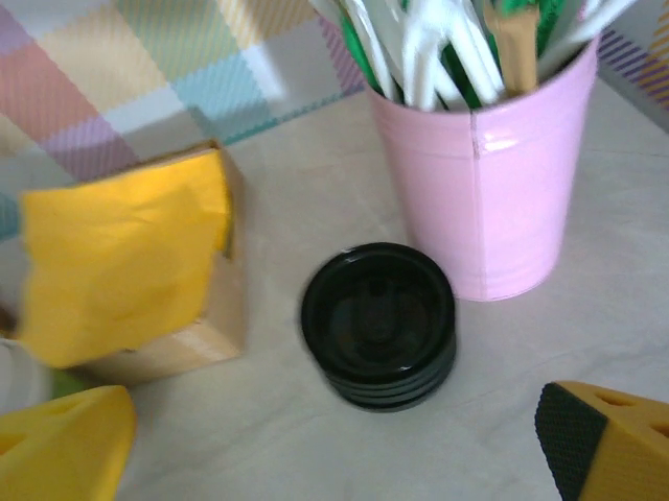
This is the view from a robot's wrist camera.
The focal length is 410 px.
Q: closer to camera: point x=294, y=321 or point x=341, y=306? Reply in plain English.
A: That would be point x=341, y=306.
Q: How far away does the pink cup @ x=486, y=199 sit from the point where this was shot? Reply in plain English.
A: Somewhere near 19.7 centimetres.
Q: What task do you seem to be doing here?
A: Possibly reaching for a tabletop object
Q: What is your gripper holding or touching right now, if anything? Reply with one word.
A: Nothing
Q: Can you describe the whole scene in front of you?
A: A round, glossy black object sits on a pale surface, next to a pink bucket-like cup full of white, green and tan sticks or utensils. To the left is a cardboard box with a yellow sheet over it, and a multicoloured checked cloth or covering is behind. My yellow gripper fingers show at the lower corners.
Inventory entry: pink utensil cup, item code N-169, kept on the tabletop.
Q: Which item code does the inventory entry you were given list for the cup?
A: The item code listed is N-169.
